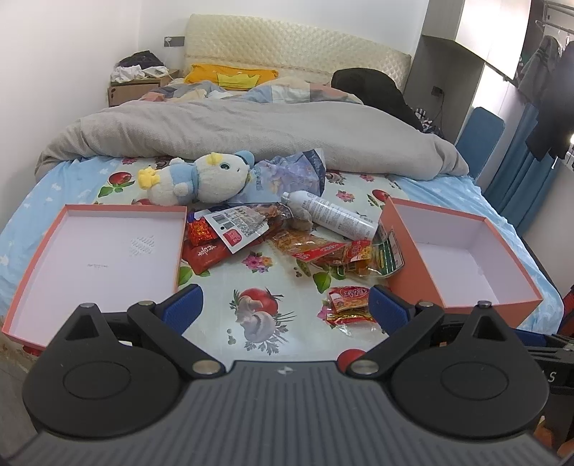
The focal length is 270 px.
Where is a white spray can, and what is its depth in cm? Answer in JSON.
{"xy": [327, 214], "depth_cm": 59.1}
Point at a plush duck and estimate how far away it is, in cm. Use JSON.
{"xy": [216, 177], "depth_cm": 54.2}
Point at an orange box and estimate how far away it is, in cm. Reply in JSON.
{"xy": [459, 261], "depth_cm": 61.0}
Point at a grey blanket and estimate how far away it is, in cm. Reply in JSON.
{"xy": [359, 138], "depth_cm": 90.8}
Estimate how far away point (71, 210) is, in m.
0.471
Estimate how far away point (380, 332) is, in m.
0.415
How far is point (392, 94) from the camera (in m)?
1.232
